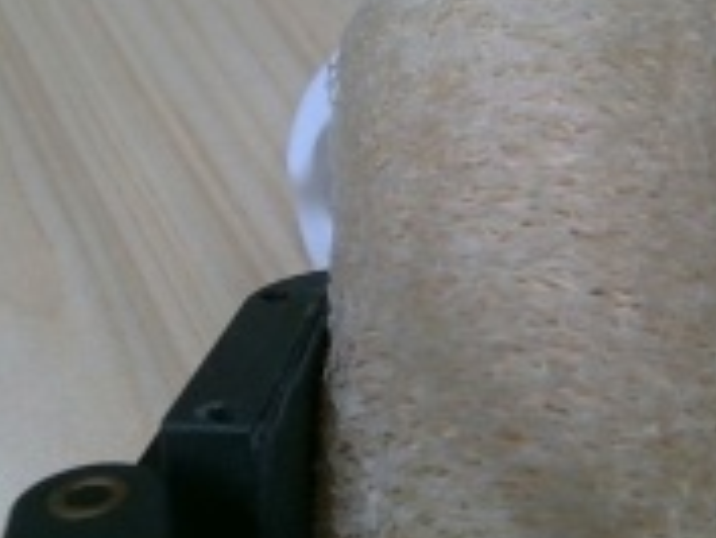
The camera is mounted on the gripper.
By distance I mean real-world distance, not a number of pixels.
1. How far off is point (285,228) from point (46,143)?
4.8cm
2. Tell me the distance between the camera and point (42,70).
17.7cm
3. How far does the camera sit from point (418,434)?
6.6cm
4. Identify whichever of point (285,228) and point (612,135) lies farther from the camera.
point (285,228)
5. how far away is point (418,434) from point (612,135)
2.7cm
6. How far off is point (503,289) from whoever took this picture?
6.4cm
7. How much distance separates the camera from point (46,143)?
17.0cm
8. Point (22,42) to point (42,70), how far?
0.8cm
